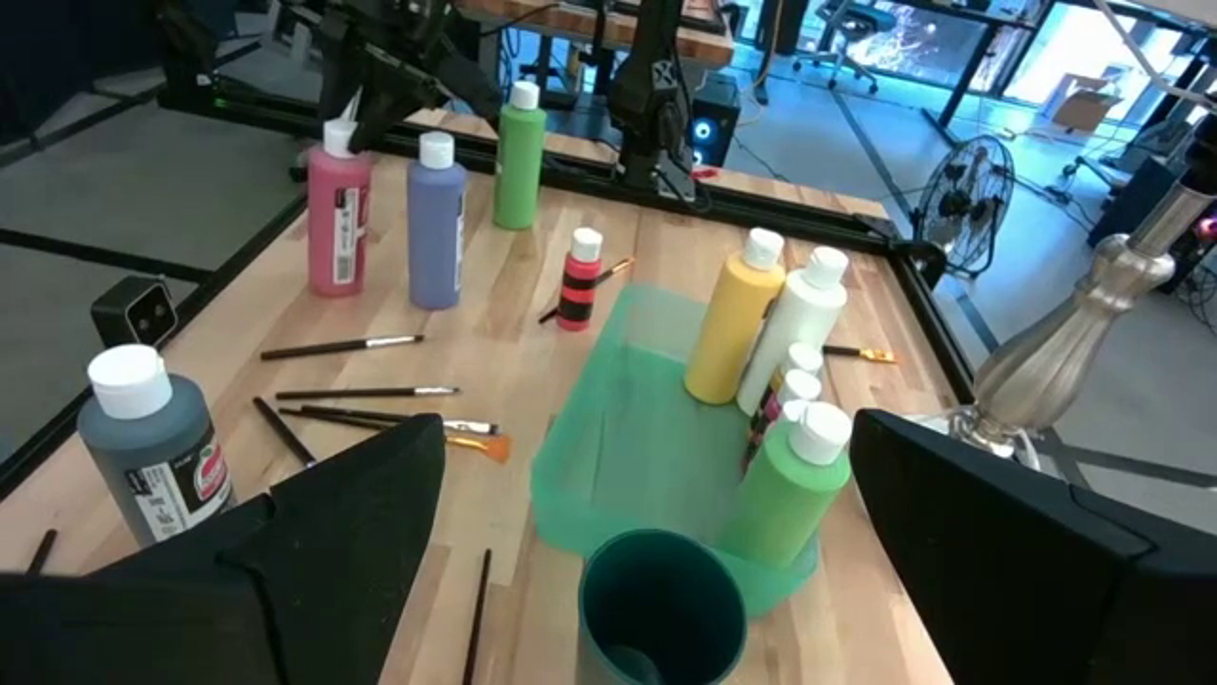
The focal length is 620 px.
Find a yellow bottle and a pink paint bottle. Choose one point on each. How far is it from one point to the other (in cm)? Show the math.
Yellow bottle: at (750, 276), depth ≈ 47.4 cm
Pink paint bottle: at (339, 170), depth ≈ 50.1 cm
Difference in the image plane ≈ 34.1 cm
Depth difference = 50.1 - 47.4 = 2.7 cm
Total distance = sqrt(difference in the image plane^2 + depth difference^2) = sqrt(34.1^2 + 2.7^2) = 34.2 cm
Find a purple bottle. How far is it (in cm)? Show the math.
Position in the image: (438, 174)
Edge pixels: (407, 220), (463, 220)
Span in the image = 463 - 407 = 56 px
Real span ≈ 4.7 cm
Distance = focal length * real span / span in the image = 620 * 4.7 / 56 = 52.0 cm
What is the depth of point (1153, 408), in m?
2.281
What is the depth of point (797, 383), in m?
0.448
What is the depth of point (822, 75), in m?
4.782
